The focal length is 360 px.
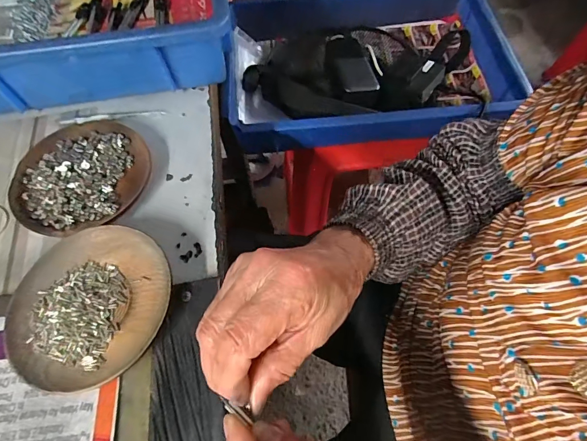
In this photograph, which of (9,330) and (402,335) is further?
(402,335)

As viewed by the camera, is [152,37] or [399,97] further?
[399,97]

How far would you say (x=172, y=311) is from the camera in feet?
0.878

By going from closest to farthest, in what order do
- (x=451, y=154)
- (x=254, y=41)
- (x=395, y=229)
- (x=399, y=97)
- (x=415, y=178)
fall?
(x=395, y=229) → (x=415, y=178) → (x=451, y=154) → (x=399, y=97) → (x=254, y=41)

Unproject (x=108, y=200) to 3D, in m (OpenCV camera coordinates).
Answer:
(-0.157, -0.017, 0.317)

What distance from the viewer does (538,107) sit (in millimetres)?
253

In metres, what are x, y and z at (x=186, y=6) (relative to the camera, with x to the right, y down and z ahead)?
(-0.133, -0.269, 0.456)

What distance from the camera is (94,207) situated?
0.312 meters

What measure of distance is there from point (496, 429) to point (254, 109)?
503mm

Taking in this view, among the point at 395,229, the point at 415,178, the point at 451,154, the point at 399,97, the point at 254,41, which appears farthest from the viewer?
the point at 254,41

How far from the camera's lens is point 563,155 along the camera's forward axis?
212 millimetres

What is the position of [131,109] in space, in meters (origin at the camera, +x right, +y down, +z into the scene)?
(-0.166, -0.115, 0.378)

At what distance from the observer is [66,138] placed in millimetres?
346

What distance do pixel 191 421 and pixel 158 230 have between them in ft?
0.487

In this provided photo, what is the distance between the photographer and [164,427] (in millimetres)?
237

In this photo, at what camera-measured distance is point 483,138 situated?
0.317 metres

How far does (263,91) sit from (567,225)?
1.587 ft

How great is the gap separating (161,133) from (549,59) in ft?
4.915

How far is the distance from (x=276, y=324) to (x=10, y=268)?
254 mm

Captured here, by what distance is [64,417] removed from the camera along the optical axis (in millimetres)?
250

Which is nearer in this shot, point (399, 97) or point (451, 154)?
point (451, 154)

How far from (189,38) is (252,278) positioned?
242 mm

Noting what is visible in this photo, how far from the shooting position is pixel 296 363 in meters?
0.202
